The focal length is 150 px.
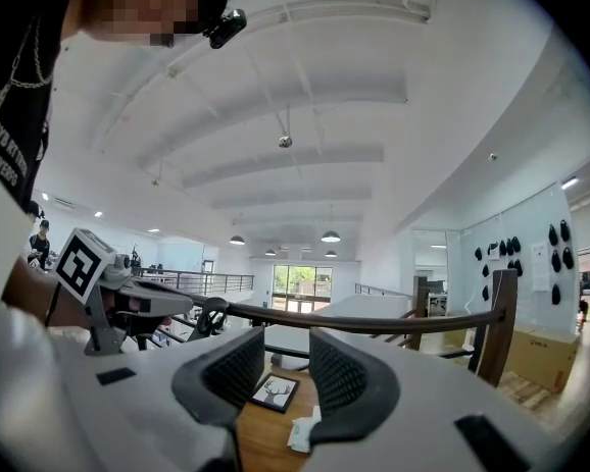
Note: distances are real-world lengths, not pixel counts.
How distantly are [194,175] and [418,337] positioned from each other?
5936 millimetres

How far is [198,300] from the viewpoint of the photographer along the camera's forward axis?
87.8cm

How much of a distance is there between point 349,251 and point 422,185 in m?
4.933

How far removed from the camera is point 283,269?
21.669ft

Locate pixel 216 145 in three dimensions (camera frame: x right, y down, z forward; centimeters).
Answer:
(-159.4, -191.5, 279.3)

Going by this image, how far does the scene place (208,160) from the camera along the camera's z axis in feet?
10.498

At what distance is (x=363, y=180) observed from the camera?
3737 millimetres

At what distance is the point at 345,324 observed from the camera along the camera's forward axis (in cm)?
68.0

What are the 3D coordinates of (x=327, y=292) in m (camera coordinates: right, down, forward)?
(1.349, 2.322, 6.092)

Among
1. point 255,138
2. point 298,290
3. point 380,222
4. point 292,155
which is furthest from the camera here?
point 298,290

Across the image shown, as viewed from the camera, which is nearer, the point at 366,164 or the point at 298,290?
the point at 366,164

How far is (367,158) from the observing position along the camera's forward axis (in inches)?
115.61

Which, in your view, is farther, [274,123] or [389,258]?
[389,258]

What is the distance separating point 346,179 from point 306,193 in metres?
1.114

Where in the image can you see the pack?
[303, 432]

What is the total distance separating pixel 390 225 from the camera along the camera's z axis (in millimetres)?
2734

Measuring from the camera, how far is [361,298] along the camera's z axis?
2.006 metres

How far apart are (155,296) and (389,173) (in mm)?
3438
